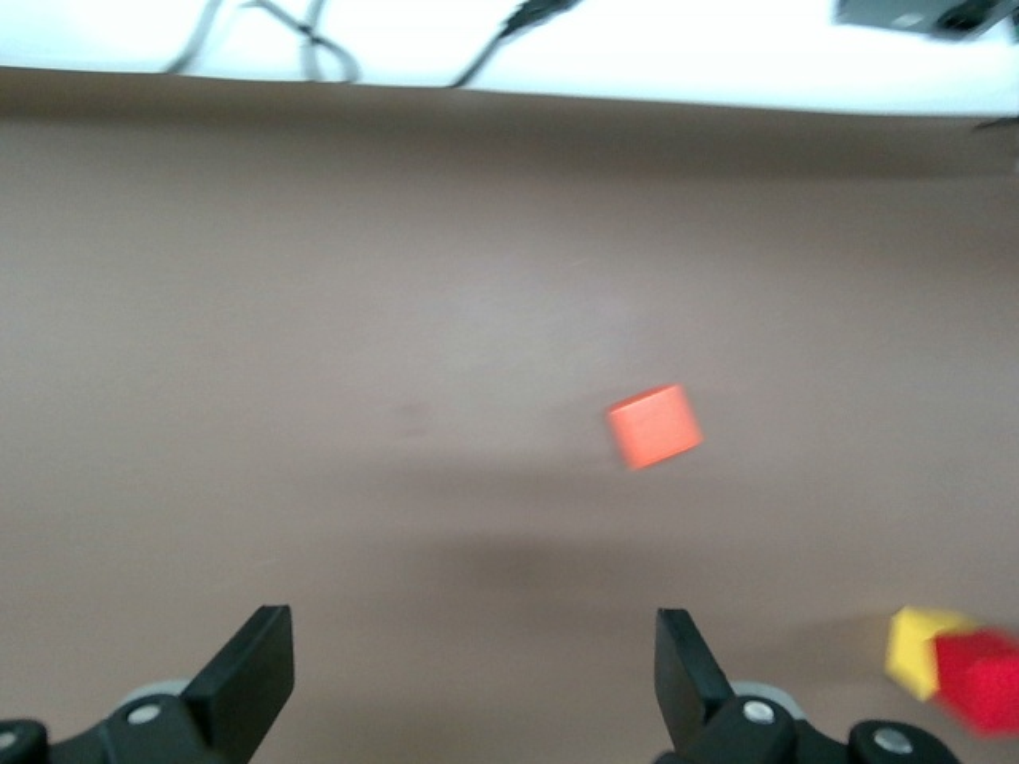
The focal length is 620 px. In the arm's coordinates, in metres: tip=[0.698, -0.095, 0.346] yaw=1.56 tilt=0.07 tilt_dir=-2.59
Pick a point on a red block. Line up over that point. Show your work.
Red block: at (981, 680)
Spot straight below the gripper: (519, 453)
Error right in the image ≈ 0.321 m
Error up in the image ≈ -0.152 m
Image right, in the arm's axes = (cos(yaw), sin(yaw)) = (cos(1.56), sin(1.56)) = (0.011, 1.000)
Image up, in the arm's axes = (-sin(yaw), cos(yaw)) = (-1.000, 0.011)
Move = error right × image right + error up × image up = 0.321 × (0.011, 1.000) + (-0.152) × (-1.000, 0.011) = (0.156, 0.319) m
Goal = tip + move = (0.698, -0.095) + (0.156, 0.319) = (0.854, 0.224) m
Distance to move = √(0.156² + 0.319²) = 0.355 m
Lined up already (within 0.02 m)? 0.355 ≥ 0.02, so no
